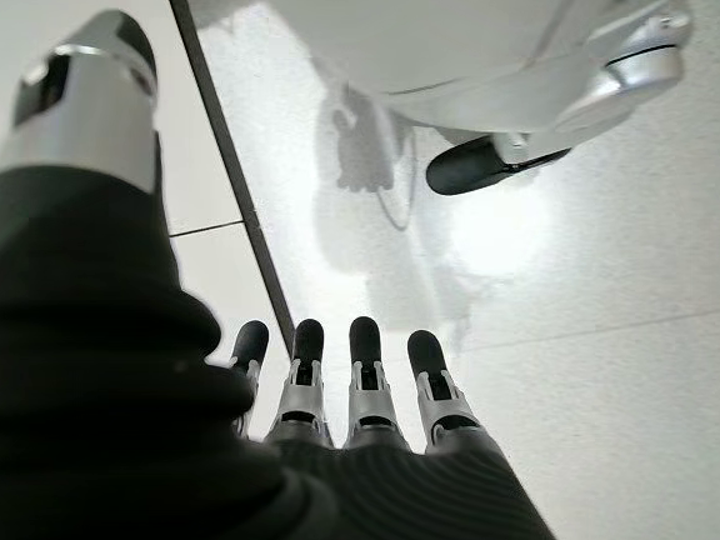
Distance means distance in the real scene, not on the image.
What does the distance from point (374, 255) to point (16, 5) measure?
1.563 ft

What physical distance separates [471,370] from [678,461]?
285 mm

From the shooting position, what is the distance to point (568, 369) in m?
0.602

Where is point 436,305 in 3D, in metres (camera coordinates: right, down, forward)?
(0.113, 0.053, 0.610)

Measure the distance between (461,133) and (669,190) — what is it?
25.4cm

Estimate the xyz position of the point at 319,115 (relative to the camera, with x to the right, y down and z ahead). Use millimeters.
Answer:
(-62, -231, 575)

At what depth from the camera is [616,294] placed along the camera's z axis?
1.862 feet

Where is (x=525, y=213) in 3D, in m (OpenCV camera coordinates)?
(0.221, -0.078, 0.561)

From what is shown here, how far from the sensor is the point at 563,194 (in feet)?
1.801

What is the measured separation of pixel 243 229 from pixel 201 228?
96 mm

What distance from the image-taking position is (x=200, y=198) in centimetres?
48.2

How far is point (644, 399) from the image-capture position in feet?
1.951

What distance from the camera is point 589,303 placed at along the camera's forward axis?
57.6 centimetres

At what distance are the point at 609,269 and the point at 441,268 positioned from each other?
20.7cm

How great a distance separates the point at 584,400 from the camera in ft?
1.996

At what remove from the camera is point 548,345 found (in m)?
0.598

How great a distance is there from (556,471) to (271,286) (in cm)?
50.7

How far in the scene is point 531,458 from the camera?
0.641 meters
